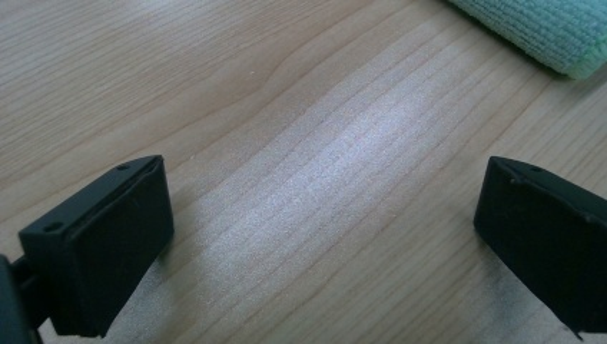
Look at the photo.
| depth of the cloth at [550, 27] | 11 cm |
| distance from camera to the point at [42, 209] | 10 cm |
| line length the cloth at [550, 27] to the point at [142, 101] | 15 cm |
| the point at [37, 134] distance from lens | 11 cm |
